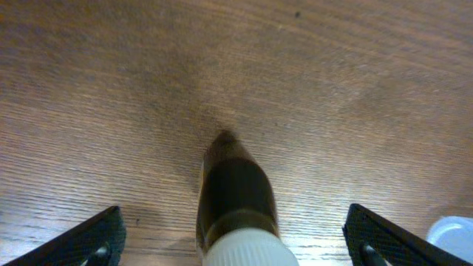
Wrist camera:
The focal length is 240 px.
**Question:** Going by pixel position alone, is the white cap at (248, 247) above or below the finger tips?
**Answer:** In the picture, the white cap at (248, 247) is below the finger tips.

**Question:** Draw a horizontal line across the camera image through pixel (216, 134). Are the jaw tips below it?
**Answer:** Yes.

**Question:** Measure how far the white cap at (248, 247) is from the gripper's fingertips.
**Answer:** About 3.4 centimetres straight-line.

